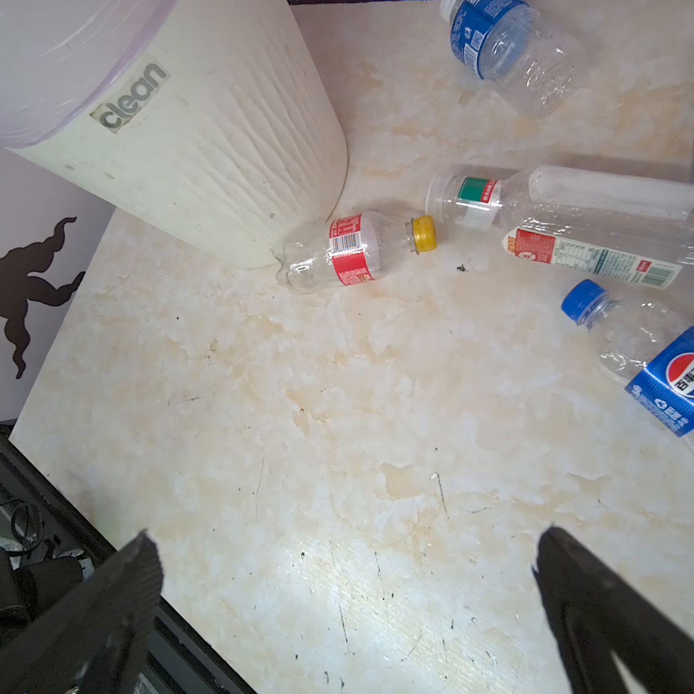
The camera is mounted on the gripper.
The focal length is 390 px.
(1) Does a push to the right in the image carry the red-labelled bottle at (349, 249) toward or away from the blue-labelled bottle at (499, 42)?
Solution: toward
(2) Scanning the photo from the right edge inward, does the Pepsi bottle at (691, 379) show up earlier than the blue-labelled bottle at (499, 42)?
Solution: yes
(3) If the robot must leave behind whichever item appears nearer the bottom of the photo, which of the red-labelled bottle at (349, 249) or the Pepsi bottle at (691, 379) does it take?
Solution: the red-labelled bottle
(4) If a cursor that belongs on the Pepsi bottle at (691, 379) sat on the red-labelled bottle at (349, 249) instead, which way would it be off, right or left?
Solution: left
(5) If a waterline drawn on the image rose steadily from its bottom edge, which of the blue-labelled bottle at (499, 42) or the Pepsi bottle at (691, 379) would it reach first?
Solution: the Pepsi bottle
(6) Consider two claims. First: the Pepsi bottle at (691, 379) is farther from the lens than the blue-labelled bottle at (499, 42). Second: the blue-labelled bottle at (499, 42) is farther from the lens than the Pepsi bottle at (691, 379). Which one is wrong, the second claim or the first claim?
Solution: the first claim
